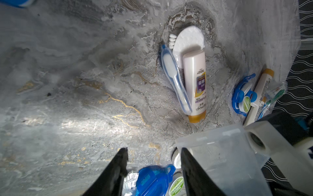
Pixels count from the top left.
teleop check: sideways distance from claw to the toothbrush at 174,79?
A) 3.1 cm to the left B) 3.1 cm to the right

B

How far away along the pointing direction is the toothbrush at 174,79 from the gripper fingertips?
A) 4.5 cm B) 6.5 cm C) 9.4 cm D) 13.7 cm

C

